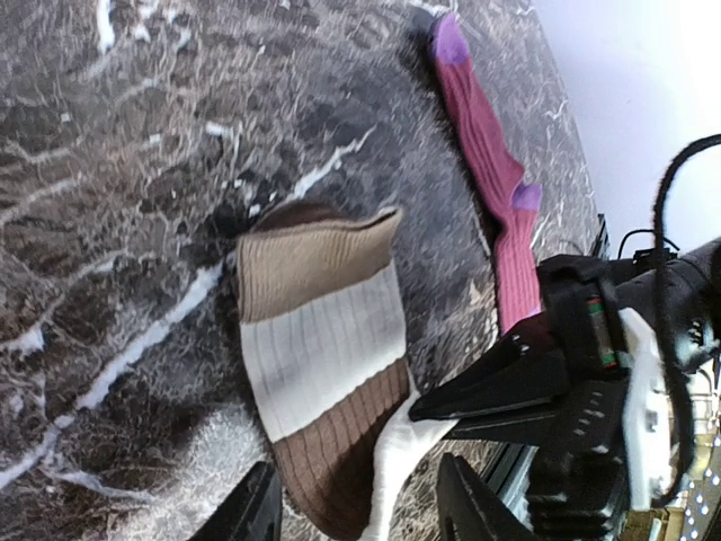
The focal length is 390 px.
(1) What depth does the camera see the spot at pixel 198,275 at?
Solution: 122 millimetres
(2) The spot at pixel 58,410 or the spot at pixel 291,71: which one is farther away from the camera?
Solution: the spot at pixel 291,71
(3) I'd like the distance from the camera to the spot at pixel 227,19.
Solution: 131 millimetres
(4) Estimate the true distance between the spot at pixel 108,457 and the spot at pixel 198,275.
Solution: 67 millimetres
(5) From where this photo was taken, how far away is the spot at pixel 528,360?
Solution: 143 millimetres
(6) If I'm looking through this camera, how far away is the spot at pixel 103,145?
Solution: 100 millimetres
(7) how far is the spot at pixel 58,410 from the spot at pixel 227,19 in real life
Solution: 156 millimetres
